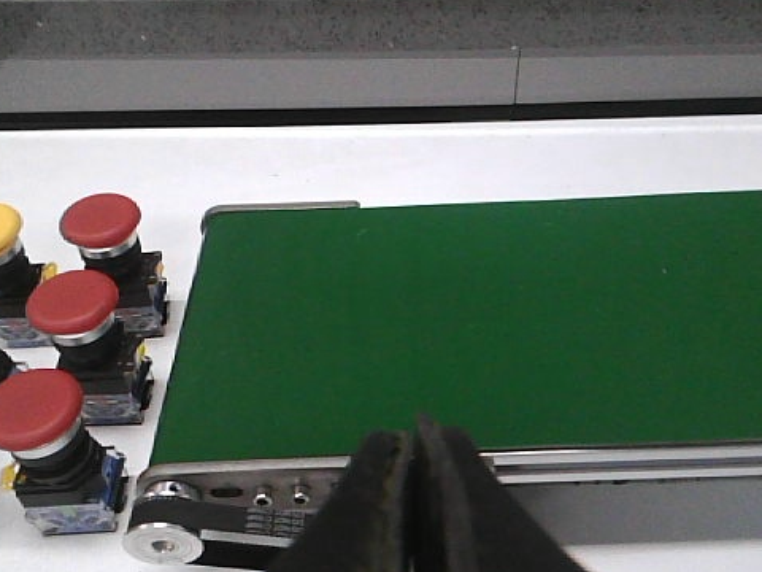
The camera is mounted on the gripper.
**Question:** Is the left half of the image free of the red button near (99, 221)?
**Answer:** no

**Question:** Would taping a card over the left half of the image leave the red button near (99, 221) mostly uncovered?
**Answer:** no

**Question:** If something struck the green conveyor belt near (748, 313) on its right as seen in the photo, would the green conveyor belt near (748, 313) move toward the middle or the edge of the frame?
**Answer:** the middle

